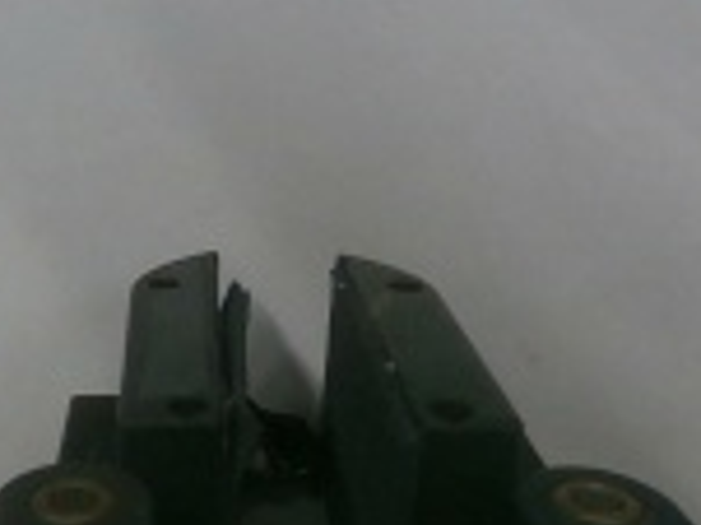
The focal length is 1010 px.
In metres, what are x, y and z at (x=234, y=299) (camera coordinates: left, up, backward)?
(0.013, -0.004, -0.114)

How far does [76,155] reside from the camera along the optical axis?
4.83 inches

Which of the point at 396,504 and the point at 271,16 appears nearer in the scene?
the point at 396,504

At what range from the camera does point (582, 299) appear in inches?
4.88

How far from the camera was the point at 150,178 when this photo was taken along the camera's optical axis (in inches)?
4.83

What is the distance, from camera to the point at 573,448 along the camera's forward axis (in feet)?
0.380

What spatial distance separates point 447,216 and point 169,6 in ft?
0.153

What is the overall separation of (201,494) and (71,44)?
7.8cm

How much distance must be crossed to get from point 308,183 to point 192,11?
30 mm

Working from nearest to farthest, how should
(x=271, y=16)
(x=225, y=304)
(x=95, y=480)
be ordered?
(x=95, y=480) < (x=225, y=304) < (x=271, y=16)

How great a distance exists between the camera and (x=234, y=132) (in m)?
0.127

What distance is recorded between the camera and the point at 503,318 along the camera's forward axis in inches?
4.79

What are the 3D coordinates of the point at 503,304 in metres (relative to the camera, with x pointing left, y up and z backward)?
(-0.017, -0.005, -0.122)

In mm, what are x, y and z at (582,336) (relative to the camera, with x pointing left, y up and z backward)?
(-26, -9, -122)

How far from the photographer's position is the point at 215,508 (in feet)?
0.237

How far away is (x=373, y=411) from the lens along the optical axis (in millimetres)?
80

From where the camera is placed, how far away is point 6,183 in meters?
0.120

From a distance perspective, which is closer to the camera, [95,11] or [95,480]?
[95,480]

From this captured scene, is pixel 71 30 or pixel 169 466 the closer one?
pixel 169 466

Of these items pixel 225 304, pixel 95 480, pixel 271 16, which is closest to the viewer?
pixel 95 480

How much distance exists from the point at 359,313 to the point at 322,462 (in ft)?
0.050
